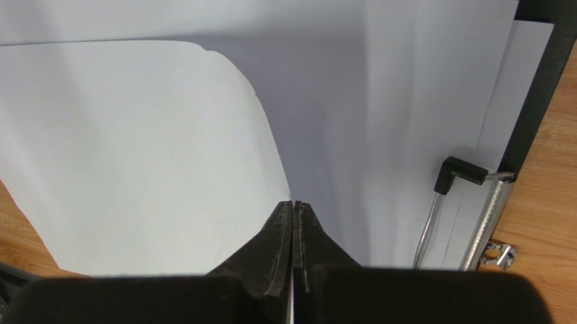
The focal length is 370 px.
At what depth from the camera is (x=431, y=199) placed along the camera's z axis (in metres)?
0.16

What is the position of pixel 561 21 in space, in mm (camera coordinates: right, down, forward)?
(83, -43, 110)

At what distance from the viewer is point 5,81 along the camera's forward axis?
0.23m

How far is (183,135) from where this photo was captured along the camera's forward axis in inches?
7.79

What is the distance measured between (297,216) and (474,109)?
0.08 m

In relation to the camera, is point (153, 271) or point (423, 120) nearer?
point (423, 120)

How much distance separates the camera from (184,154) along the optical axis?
0.674ft

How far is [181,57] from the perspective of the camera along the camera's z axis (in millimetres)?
171

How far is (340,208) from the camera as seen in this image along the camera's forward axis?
0.18 metres

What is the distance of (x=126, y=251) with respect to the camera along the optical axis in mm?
292

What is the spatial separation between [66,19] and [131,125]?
0.201ft

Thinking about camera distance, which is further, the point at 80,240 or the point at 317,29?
the point at 80,240

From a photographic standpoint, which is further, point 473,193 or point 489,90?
point 473,193

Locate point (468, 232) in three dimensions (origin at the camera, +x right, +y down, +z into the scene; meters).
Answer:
(0.081, 0.032, 0.162)

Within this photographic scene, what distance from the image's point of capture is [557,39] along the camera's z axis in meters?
0.11

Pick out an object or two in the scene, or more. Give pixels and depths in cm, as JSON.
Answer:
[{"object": "top sheet", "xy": [104, 152], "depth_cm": 23.3}]

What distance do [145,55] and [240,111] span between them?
55mm

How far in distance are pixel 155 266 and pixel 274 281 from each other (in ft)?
0.81
